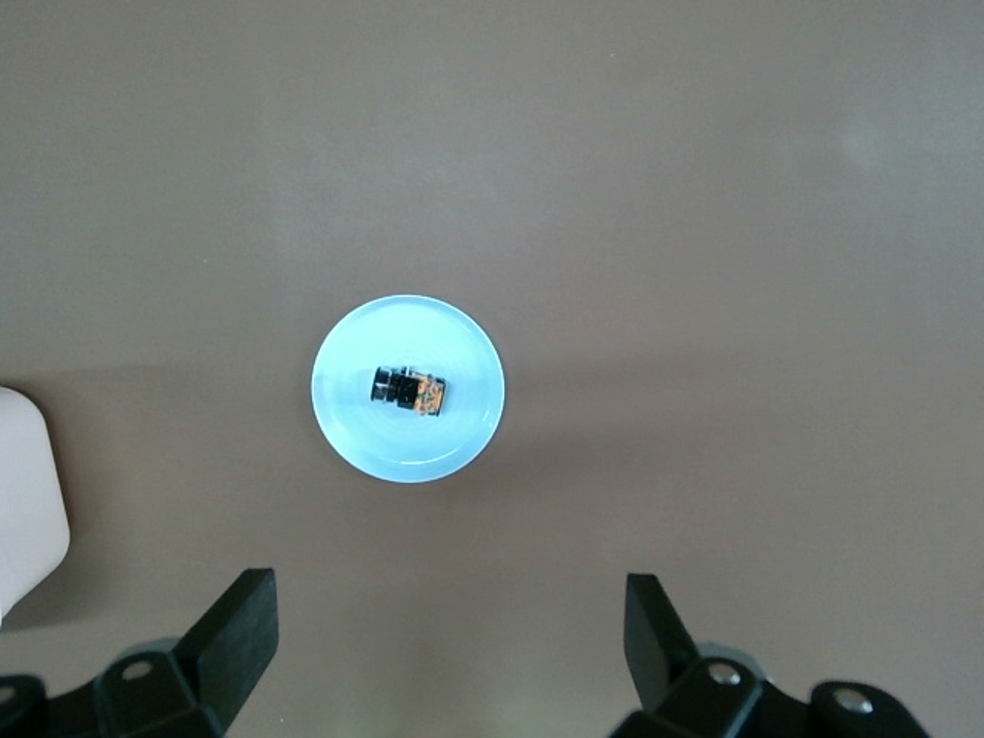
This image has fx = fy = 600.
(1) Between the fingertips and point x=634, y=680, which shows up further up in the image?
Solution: The fingertips.
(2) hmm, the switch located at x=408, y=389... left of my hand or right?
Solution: Left.
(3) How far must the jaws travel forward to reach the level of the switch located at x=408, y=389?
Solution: 404 millimetres.
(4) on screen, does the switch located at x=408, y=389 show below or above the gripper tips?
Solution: Above.
